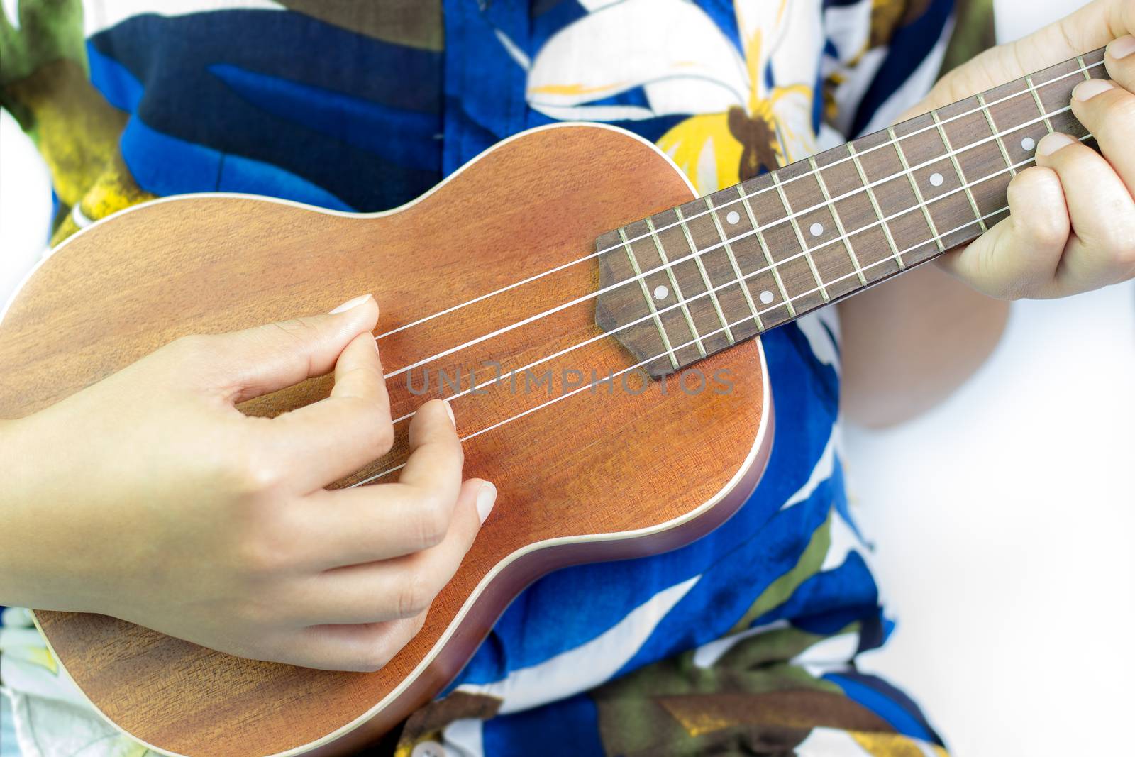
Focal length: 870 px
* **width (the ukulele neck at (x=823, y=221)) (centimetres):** 4.7
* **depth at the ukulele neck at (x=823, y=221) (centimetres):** 28.7
